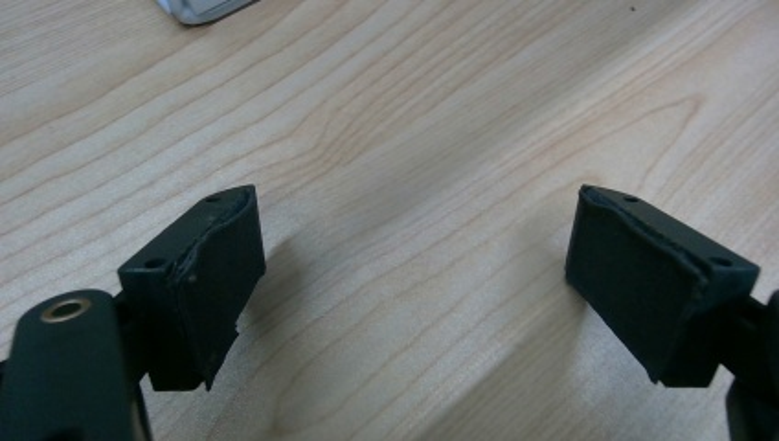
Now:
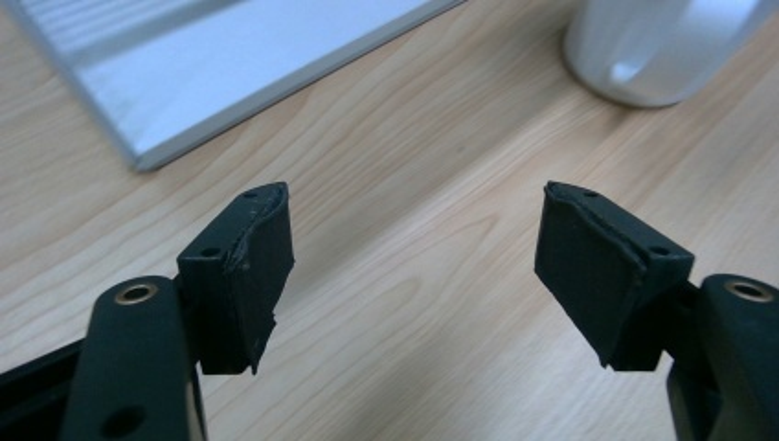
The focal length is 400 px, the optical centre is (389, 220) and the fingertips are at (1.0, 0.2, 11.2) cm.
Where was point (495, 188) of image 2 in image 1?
[691, 60]
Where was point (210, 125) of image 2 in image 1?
out of view
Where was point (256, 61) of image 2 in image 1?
out of view
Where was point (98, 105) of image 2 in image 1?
out of view
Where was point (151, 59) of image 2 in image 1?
out of view
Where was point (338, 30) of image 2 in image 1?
out of view
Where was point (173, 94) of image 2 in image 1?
out of view
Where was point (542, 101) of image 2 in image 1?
out of view
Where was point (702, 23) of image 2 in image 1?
out of view
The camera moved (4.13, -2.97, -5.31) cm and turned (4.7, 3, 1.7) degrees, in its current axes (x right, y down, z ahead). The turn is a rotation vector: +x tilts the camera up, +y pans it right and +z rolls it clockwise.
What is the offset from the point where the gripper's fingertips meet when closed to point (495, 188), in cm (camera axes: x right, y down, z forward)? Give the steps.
Match in image 1: (691, 60)
Lens distortion: small
With the camera's turn undone = (691, 60) rotated by (-4.7, -3, -1.7) degrees = (647, 94)
Shift in x = 647 - 495 = 152 px
Pixels from centre = 647 - 389 = 258 px
Depth = (focal length * move right - pixels from centre * move ahead) / shift = (400 * 4.13 - 258 * (-5.31)) / 152 = (1652 - (-1369.98)) / 152 = 3021.98 / 152 = 19.9 cm
Right of the camera = (x - centre x) * depth / focal length = (495 - 389) * 19.9 / 400 = 5.3 cm
Down from the camera = (y - centre y) * depth / focal length = (188 - 220) * 19.9 / 400 = -1.6 cm
From the fingertips = (right, down, depth) - fingertips = (5.3, -1.6, 19.9) - (1.0, 0.2, 11.2) = (4.3, -1.8, 8.7) cm
Would closing now pinch that exact spot? no
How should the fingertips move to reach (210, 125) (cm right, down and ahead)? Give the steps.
Match in image 1: out of view, so can't triangulate
Depth: about 19.5 cm
Right of the camera = (x - centre x) * depth / focal length = (210 - 389) * 19.5 / 400 = -8.7 cm
Down from the camera = (y - centre y) * depth / focal length = (125 - 220) * 19.5 / 400 = -4.6 cm
From the fingertips = (right, down, depth) - fingertips = (-8.7, -4.6, 19.5) - (1.0, 0.2, 11.2) = (-9.7, -4.8, 8.3) cm
Would closing now pinch that exact spot? no
